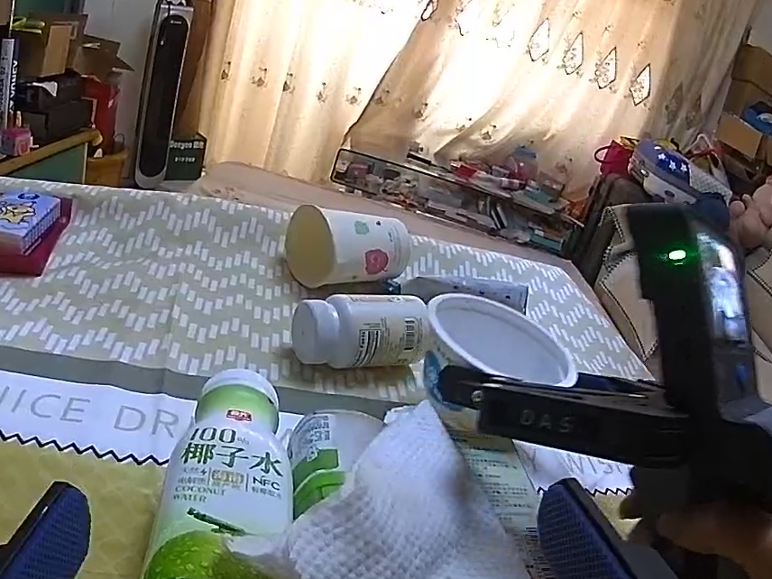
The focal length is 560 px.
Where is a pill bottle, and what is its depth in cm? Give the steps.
Location: (358, 329)
Edges: (359, 295), (359, 368)
Apparent size = 368 - 295 = 73 px
Physical size ≈ 4.5 cm
Depth = focal length * physical size / apparent size = 560 * 4.5 / 73 = 34.5 cm
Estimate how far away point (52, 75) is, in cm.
176.0
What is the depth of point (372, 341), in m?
0.332
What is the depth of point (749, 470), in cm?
14.3
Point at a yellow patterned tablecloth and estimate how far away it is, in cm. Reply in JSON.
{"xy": [96, 302], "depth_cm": 35.8}
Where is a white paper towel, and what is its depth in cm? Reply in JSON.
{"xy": [403, 555], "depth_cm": 17.7}
